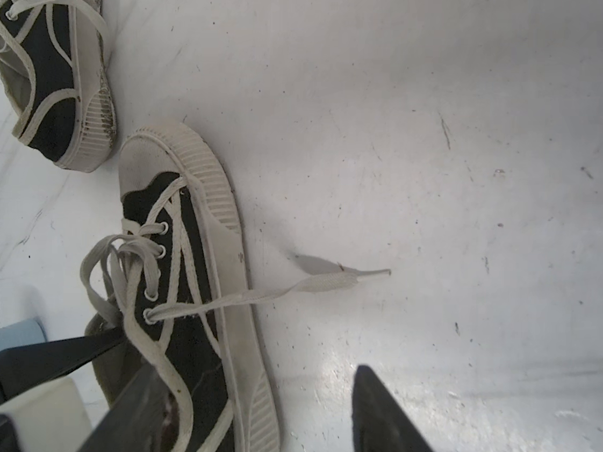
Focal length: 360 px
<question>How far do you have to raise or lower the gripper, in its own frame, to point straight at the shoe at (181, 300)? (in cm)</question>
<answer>You'd move 7.2 centimeters down.</answer>
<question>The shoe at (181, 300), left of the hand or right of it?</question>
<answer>Left, as far as I can tell.</answer>
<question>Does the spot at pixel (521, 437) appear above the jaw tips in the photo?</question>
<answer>No.</answer>
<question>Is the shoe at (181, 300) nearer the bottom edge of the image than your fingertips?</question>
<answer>No.</answer>
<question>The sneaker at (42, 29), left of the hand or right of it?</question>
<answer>Left, as far as I can tell.</answer>
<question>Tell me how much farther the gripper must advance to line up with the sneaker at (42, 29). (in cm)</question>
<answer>28.3 centimeters more.</answer>
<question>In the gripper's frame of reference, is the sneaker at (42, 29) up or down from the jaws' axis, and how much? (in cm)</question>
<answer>It's 5.6 centimeters up in the gripper's frame.</answer>
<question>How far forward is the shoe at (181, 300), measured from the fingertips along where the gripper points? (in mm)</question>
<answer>Something like 104 millimeters.</answer>
